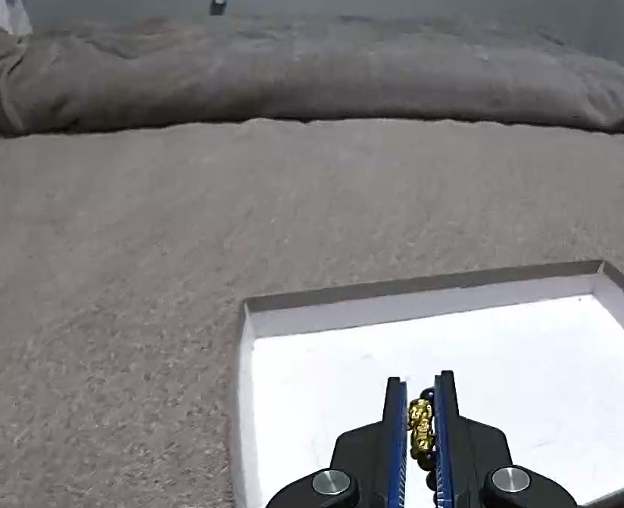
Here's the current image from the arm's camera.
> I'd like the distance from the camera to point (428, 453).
10.4 cm
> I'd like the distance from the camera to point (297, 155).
60.9 cm
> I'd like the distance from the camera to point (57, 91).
70.2 cm
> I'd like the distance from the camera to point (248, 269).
39.7 cm
